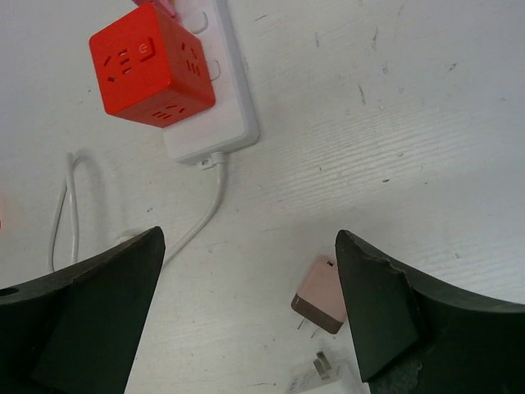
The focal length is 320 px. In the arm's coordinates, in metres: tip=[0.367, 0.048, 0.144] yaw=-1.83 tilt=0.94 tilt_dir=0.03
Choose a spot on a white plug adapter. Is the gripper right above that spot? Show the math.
White plug adapter: at (326, 379)
Spot straight below the gripper: (309, 221)
Error right in the image ≈ 0.020 m
Error up in the image ≈ -0.120 m
Image right, in the arm's axes = (cos(yaw), sin(yaw)) = (cos(-1.83), sin(-1.83)) = (-0.256, -0.967)
Image up, in the arm's axes = (-sin(yaw), cos(yaw)) = (0.967, -0.256)
Move = error right · image right + error up · image up = 0.020 · (-0.256, -0.967) + (-0.120) · (0.967, -0.256) = (-0.121, 0.011) m
Target = tip + move = (0.367, 0.048) + (-0.121, 0.011) = (0.246, 0.059) m
Length of the move = √((-0.121)² + 0.011²) = 0.121 m
Lined up (within 0.02 m)? 0.121 ≥ 0.02, so no
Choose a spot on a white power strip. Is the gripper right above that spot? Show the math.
White power strip: at (226, 127)
Spot straight below the gripper: (309, 221)
Error right in the image ≈ -0.059 m
Error up in the image ≈ 0.074 m
Image right, in the arm's axes = (cos(yaw), sin(yaw)) = (cos(-1.83), sin(-1.83)) = (-0.256, -0.967)
Image up, in the arm's axes = (-sin(yaw), cos(yaw)) = (0.967, -0.256)
Move = error right · image right + error up · image up = -0.059 · (-0.256, -0.967) + 0.074 · (0.967, -0.256) = (0.087, 0.038) m
Target = tip + move = (0.367, 0.048) + (0.087, 0.038) = (0.454, 0.086) m
Length of the move = √(0.087² + 0.038²) = 0.095 m
Lined up (within 0.02 m)? 0.095 ≥ 0.02, so no
